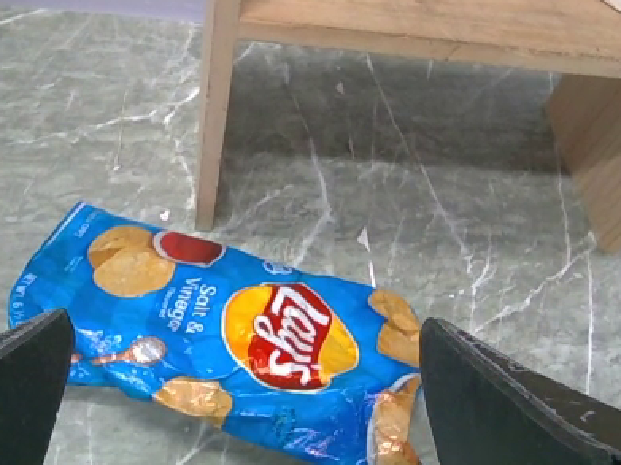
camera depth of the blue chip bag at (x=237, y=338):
16.1 inches
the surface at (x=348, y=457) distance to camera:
14.5 inches
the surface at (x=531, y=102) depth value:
28.6 inches
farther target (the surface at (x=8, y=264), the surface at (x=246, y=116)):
the surface at (x=246, y=116)
